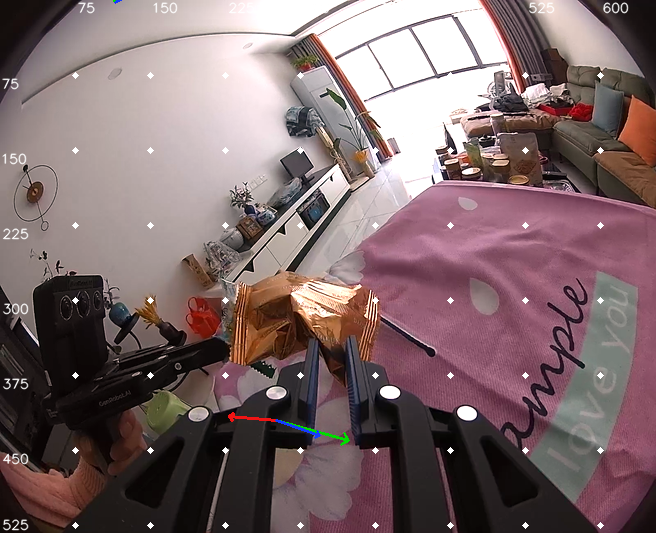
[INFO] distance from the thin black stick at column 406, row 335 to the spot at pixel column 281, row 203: 7.5ft
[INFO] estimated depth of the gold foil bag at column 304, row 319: 0.5ft
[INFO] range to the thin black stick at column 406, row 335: 0.6ft
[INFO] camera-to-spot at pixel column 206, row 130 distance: 5.8ft
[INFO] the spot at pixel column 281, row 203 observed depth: 7.4ft
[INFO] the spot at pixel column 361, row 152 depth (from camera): 9.7ft
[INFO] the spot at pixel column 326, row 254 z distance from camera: 6.6ft
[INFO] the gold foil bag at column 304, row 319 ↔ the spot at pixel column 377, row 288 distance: 0.4ft
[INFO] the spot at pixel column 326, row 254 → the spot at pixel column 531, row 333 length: 6.3ft
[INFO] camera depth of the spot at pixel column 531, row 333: 0.4ft
